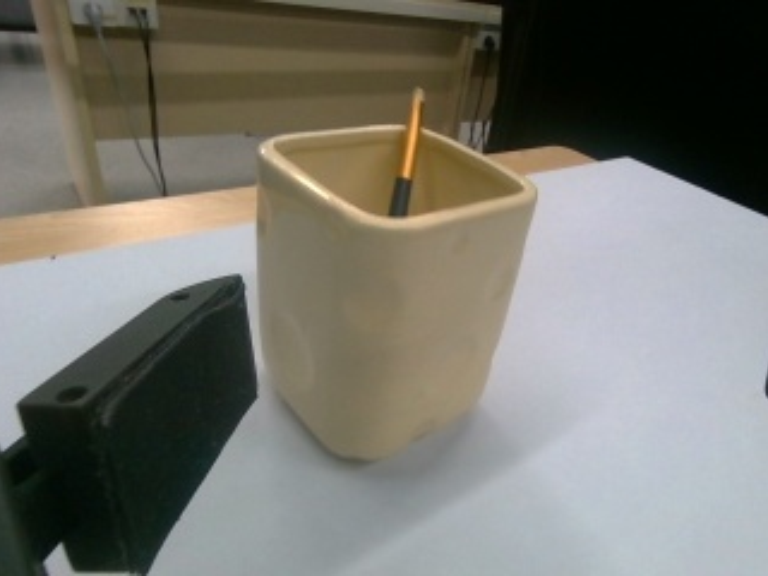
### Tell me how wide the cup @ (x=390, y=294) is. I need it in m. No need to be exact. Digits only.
0.10

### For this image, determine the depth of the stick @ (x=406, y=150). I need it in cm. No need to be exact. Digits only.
22

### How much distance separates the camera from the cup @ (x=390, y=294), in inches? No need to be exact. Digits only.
6

